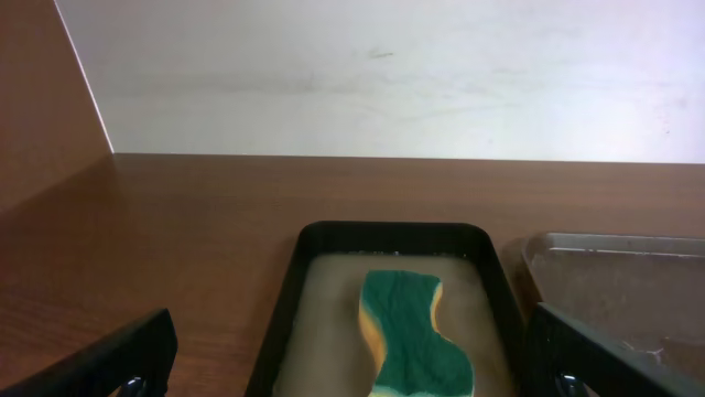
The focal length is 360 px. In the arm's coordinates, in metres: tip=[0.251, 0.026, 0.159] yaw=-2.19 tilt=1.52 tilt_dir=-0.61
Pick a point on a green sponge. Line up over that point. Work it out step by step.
Green sponge: pixel (424, 367)
Going straight down, the gripper lands: below the picture
Gap right in the picture ≈ 0.044 m
Gap up in the picture ≈ 0.087 m
Picture right, in the arm's axes = (cos(yaw), sin(yaw)) = (cos(-2.19), sin(-2.19)) = (-0.580, -0.814)
Picture up, in the arm's axes = (-sin(yaw), cos(yaw)) = (0.814, -0.580)
Move = gap right · picture right + gap up · picture up = 0.044 · (-0.580, -0.814) + 0.087 · (0.814, -0.580) = (0.045, -0.086) m
Goal = tip + move = (0.251, 0.026) + (0.045, -0.086) = (0.296, -0.060) m
Distance to move = √(0.045² + (-0.086)²) = 0.097 m
Lined up before the move (within 0.02 m)? 0.097 ≥ 0.02, so no
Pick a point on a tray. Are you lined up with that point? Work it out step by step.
Tray: pixel (370, 242)
Going straight down, the gripper lands: below the picture
Gap right in the picture ≈ 0.013 m
Gap up in the picture ≈ 0.245 m
Picture right, in the arm's axes = (cos(yaw), sin(yaw)) = (cos(-2.19), sin(-2.19)) = (-0.580, -0.814)
Picture up, in the arm's axes = (-sin(yaw), cos(yaw)) = (0.814, -0.580)
Move = gap right · picture right + gap up · picture up = 0.013 · (-0.580, -0.814) + 0.245 · (0.814, -0.580) = (0.192, -0.153) m
Goal = tip + move = (0.251, 0.026) + (0.192, -0.153) = (0.443, -0.127) m
Distance to move = √(0.192² + (-0.153)²) = 0.246 m
Lined up (within 0.02 m)? 0.246 ≥ 0.02, so no
